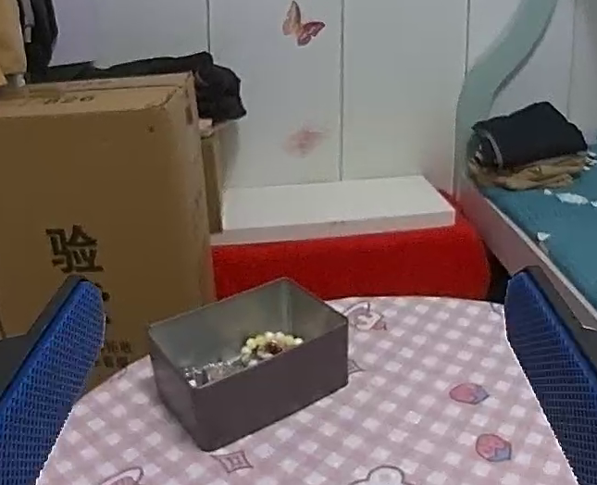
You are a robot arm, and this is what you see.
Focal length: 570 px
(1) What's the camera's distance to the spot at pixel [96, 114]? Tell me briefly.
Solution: The depth of the spot at pixel [96, 114] is 92.7 cm.
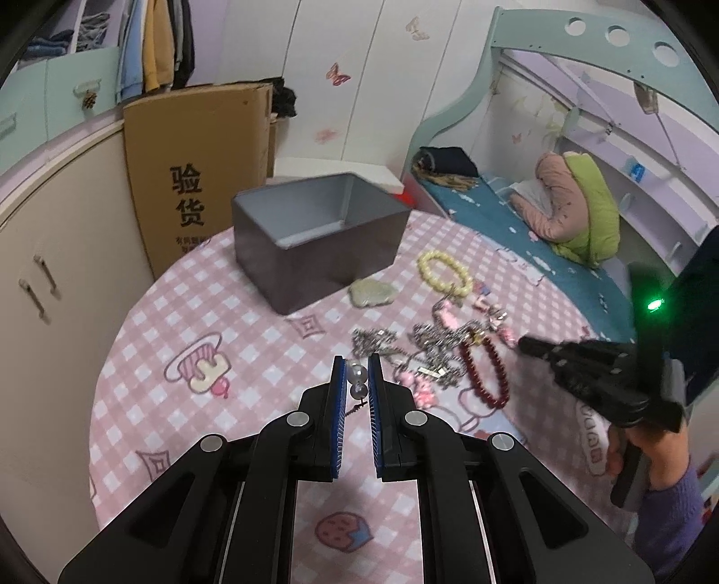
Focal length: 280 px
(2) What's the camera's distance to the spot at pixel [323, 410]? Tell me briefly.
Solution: The depth of the spot at pixel [323, 410] is 8.3 cm.
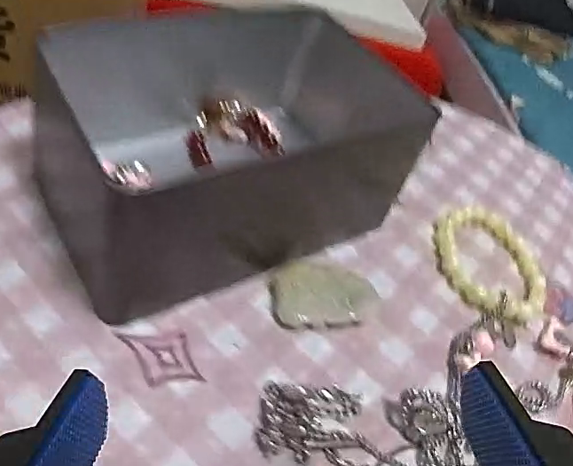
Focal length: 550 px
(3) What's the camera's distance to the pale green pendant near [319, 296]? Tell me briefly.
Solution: The depth of the pale green pendant near [319, 296] is 21.7 cm.
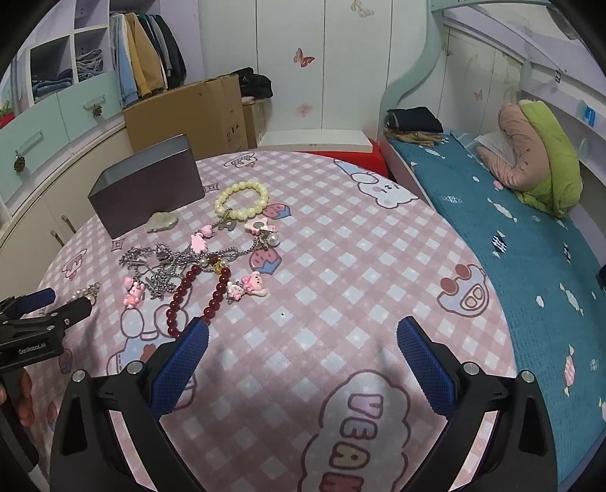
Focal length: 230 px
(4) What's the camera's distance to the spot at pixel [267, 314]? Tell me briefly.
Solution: The depth of the spot at pixel [267, 314] is 15.9 cm.
